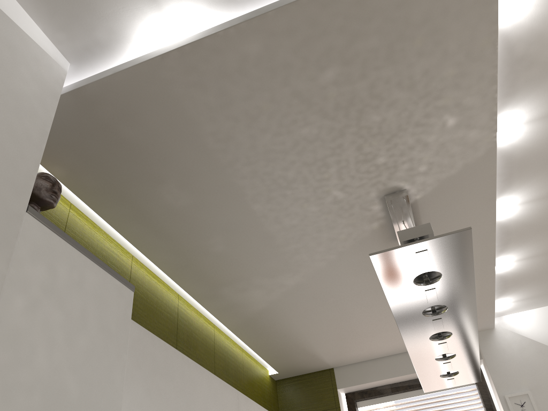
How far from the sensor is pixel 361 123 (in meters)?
2.00

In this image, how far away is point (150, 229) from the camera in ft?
8.01

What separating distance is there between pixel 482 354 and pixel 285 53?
3.21 meters

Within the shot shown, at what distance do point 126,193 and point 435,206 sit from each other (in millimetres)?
1574

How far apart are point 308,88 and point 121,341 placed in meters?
1.14

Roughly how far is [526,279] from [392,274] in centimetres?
233

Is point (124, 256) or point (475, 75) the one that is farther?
point (124, 256)

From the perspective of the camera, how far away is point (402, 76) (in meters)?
1.84

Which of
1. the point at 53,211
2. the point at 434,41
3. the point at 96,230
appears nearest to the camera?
the point at 434,41

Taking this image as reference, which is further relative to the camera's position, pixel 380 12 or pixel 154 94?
pixel 154 94

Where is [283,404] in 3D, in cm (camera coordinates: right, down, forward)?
(9, 179, 428)

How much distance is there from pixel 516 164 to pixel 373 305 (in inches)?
56.1

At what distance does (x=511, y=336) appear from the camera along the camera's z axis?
3.84m

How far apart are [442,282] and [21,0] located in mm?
1738

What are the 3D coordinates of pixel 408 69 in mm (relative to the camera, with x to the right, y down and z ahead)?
(514, -518, 1812)

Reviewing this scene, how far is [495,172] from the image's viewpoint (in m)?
2.34

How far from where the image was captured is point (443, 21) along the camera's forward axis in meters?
1.67

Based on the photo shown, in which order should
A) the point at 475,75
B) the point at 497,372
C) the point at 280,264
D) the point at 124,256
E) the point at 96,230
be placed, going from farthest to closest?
the point at 497,372
the point at 280,264
the point at 124,256
the point at 96,230
the point at 475,75

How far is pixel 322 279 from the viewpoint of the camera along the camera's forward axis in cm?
301

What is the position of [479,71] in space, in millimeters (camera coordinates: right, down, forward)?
(800, -523, 1850)

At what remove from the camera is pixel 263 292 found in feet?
10.1

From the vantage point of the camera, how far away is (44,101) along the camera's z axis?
154 centimetres
